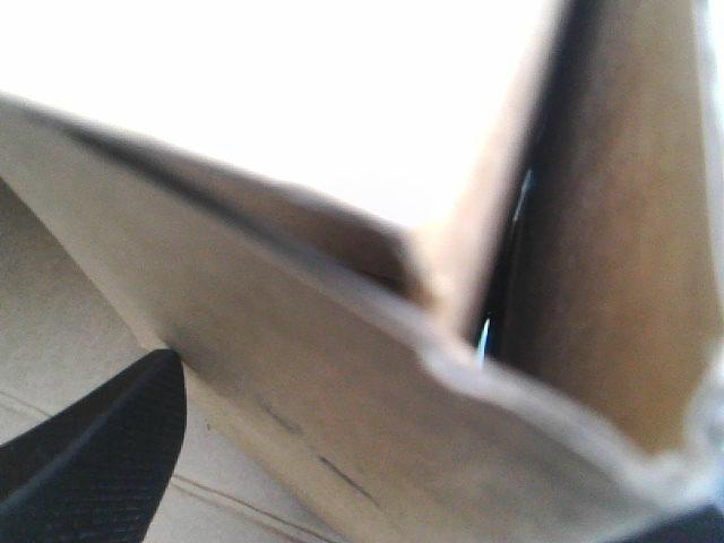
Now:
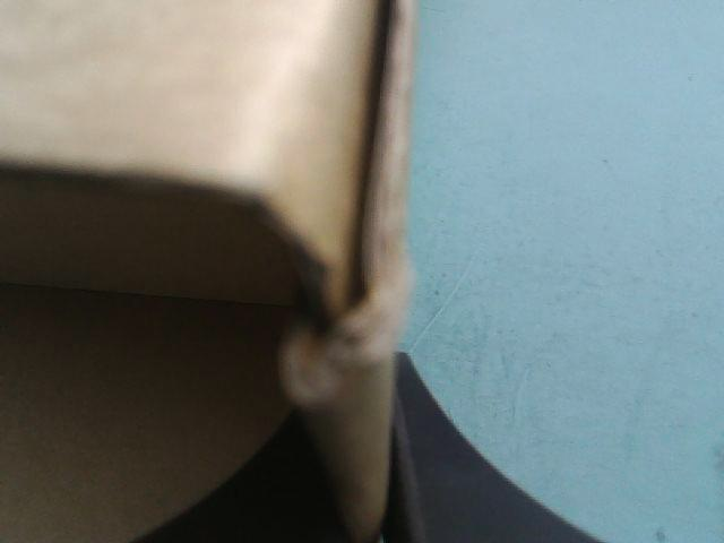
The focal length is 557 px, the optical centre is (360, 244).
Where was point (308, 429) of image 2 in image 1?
on the gripper
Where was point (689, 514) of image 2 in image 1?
out of view
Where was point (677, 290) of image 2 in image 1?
out of view
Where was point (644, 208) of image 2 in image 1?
out of view
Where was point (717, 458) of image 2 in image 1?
out of view
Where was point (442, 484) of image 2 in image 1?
on the gripper
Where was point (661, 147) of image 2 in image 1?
out of view
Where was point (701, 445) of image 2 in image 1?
out of view
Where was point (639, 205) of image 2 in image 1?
out of view
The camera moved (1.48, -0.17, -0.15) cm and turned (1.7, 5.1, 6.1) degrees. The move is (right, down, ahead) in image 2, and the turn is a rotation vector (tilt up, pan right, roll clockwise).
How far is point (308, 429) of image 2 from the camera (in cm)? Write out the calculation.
Same point in image 1: it moves with the camera, so can't triangulate
Estimated depth ≈ 8.7 cm
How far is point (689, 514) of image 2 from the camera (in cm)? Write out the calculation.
Same point in image 1: out of view, so can't triangulate
Estimated depth ≈ 19.5 cm
